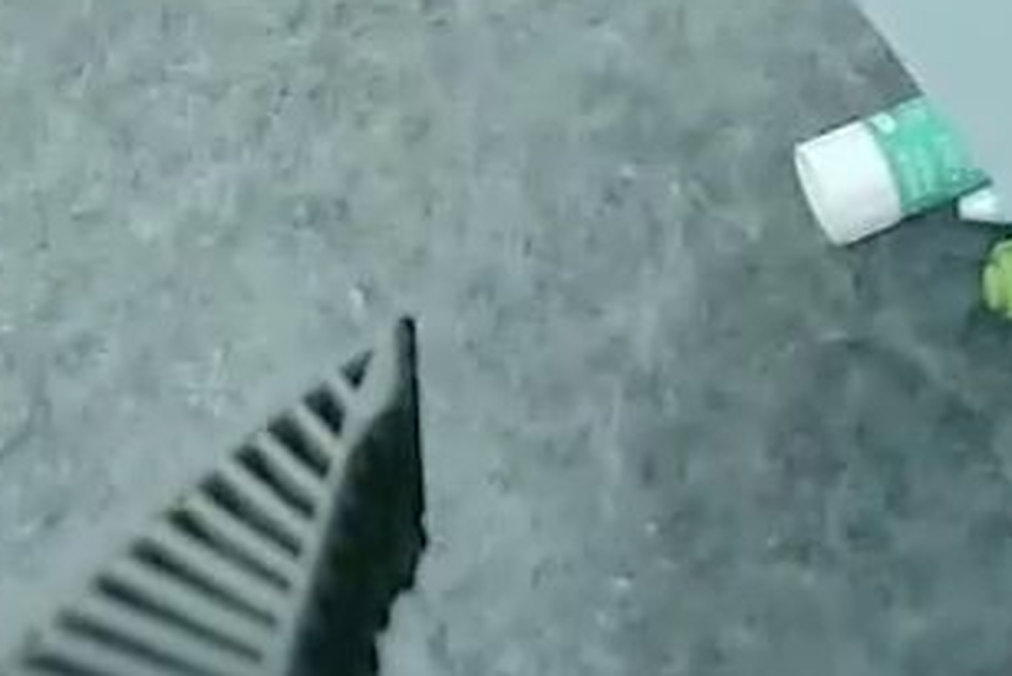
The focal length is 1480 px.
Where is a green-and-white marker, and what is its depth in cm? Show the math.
Position in the image: (888, 166)
Opposite edges: (866, 119), (907, 216)
Apparent size = sqrt((907 - 866)^2 + (216 - 119)^2) = 105 px
Real size: about 1.8 cm
Depth = focal length * real size / apparent size = 1480 * 1.8 / 105 = 25.4 cm
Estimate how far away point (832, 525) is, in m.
0.238
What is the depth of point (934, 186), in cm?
25.7
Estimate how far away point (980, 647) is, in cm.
22.7
